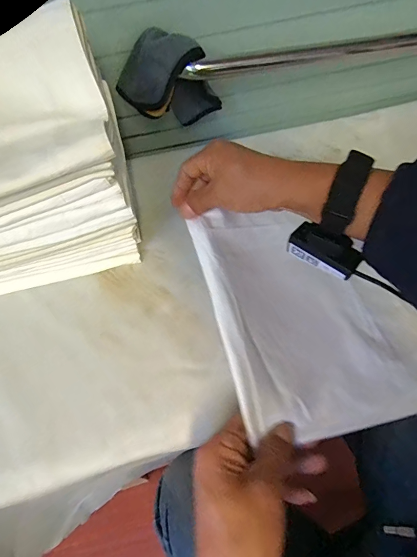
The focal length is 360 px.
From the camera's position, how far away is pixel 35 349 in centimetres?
37.6

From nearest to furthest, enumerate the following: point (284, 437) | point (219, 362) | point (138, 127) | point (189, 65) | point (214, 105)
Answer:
point (284, 437) → point (219, 362) → point (189, 65) → point (214, 105) → point (138, 127)

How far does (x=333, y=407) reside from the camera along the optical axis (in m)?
0.325

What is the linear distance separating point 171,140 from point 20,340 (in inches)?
15.01

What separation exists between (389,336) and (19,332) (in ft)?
1.283

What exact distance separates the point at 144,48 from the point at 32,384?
402mm

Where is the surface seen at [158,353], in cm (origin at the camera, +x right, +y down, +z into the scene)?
(-5.2, 7.8, 37.4)

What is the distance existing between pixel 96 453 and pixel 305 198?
11.76 inches

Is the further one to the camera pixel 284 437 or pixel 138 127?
pixel 138 127

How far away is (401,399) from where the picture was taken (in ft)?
1.086

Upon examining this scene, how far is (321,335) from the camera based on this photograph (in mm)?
369

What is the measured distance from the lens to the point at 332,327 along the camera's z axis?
37.5 centimetres

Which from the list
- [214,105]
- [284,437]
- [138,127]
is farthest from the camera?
[138,127]

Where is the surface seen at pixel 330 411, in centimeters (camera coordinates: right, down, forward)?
(11.0, 11.9, 32.3)

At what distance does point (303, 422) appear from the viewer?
31.5 centimetres

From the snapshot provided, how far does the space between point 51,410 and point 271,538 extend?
0.226 metres

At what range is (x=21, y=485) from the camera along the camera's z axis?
1.047 ft

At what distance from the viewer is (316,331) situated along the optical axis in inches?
14.64

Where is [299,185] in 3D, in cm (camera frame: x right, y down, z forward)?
(8.3, -8.5, 32.7)

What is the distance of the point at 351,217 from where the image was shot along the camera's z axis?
0.314 meters

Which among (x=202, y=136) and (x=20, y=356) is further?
(x=202, y=136)

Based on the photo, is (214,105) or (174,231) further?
(214,105)

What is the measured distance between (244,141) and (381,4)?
10.27 inches
